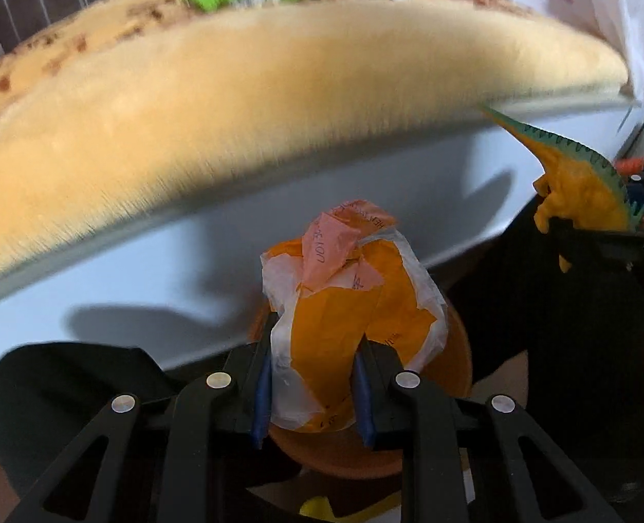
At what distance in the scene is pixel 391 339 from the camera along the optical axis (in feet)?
0.451

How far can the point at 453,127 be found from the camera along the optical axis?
22.1cm

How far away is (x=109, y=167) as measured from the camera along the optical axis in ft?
0.406

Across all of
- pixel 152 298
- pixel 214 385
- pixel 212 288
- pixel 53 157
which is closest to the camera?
pixel 214 385

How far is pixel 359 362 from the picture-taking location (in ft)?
0.294

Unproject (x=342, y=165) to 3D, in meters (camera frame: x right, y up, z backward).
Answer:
(0.017, 0.077, -0.247)

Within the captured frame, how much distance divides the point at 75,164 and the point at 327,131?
0.445 feet

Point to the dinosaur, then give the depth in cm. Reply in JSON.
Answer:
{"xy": [579, 184], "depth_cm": 10.6}

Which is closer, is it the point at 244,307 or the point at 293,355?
the point at 293,355

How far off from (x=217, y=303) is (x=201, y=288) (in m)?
0.044

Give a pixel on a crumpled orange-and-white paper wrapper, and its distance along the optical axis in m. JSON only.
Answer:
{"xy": [343, 302], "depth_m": 0.096}

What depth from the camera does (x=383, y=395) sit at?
0.250 feet

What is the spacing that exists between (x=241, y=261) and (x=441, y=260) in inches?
15.04

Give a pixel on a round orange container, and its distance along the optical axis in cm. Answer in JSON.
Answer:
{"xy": [338, 465], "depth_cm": 24.9}

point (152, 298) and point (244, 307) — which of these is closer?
point (152, 298)

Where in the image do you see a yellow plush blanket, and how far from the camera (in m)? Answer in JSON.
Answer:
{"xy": [260, 92], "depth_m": 0.139}

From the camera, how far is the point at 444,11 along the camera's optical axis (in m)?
0.205

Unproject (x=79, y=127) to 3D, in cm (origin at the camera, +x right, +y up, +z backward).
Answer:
(-12.7, 6.9, -11.8)

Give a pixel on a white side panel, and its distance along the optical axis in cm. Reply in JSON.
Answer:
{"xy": [189, 272], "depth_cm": 28.5}

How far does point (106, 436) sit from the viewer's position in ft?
0.170

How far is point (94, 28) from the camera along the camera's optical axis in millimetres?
248

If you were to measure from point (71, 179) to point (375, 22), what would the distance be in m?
0.204
